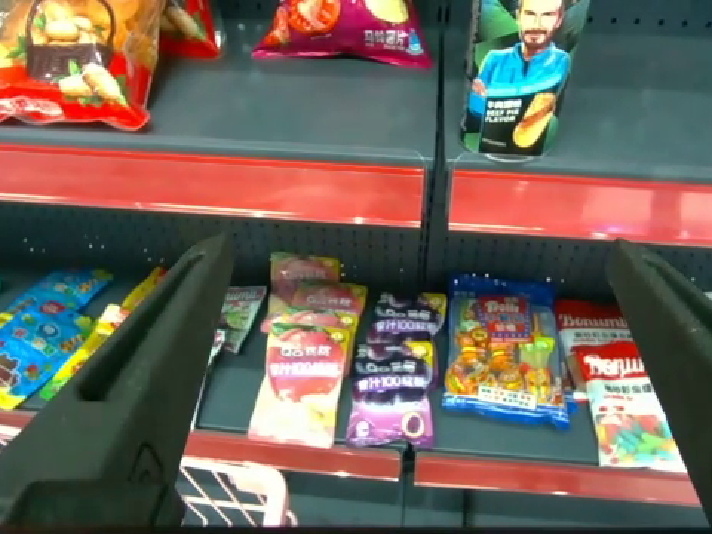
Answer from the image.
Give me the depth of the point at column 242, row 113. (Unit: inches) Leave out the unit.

14.6

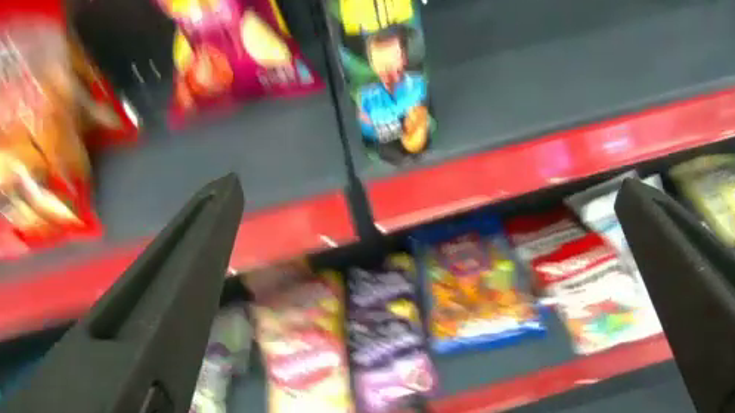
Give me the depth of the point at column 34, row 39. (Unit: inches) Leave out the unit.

18.3

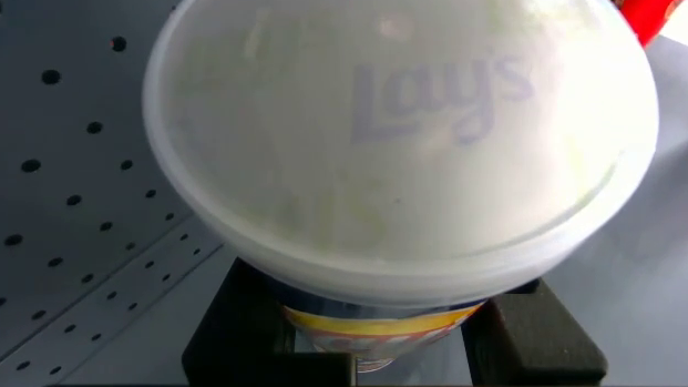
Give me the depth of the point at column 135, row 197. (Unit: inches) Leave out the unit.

7.7

